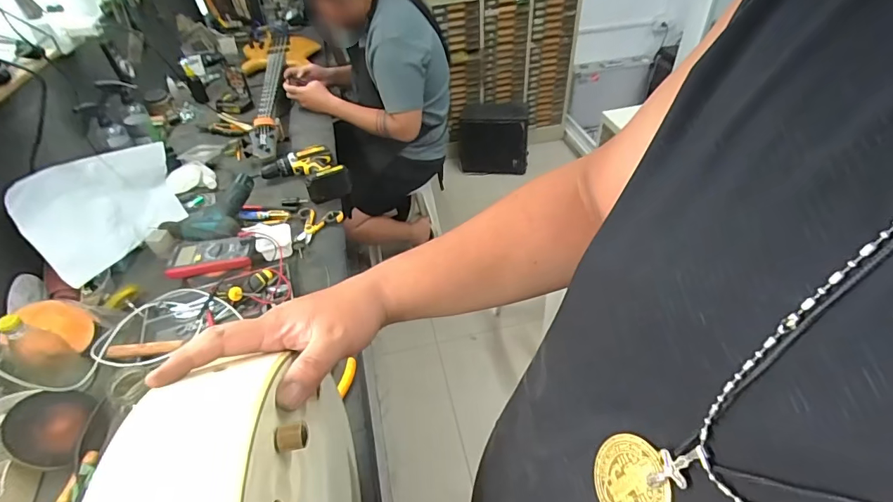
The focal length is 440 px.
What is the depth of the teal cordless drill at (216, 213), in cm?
102.7
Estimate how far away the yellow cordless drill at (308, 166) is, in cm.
116.4
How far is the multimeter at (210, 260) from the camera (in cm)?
94.0
